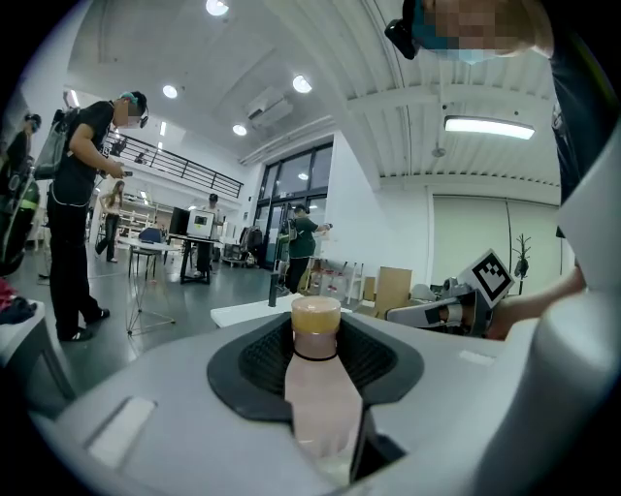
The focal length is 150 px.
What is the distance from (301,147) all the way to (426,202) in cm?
416.1

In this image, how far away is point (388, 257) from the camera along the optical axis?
103.38 inches

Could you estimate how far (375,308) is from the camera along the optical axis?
2532 mm

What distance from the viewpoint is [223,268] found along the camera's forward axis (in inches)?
145.83

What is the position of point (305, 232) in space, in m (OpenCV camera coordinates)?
(-0.107, -0.183, 2.365)

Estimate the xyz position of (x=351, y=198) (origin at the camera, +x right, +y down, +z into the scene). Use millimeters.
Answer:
(907, -1051, 3177)

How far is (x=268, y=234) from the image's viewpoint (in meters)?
4.982

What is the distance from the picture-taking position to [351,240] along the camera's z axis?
3074 millimetres

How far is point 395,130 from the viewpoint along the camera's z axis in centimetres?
151.8

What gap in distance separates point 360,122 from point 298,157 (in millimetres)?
3816

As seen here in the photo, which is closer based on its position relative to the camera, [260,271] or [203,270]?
[203,270]

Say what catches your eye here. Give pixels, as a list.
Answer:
- bottle (317,387)

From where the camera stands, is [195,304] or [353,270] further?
[353,270]

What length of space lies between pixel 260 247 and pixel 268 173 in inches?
124.58

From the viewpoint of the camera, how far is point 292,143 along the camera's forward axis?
4.512 metres

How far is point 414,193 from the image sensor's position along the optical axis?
2442mm

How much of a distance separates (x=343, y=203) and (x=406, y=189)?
4.498 ft
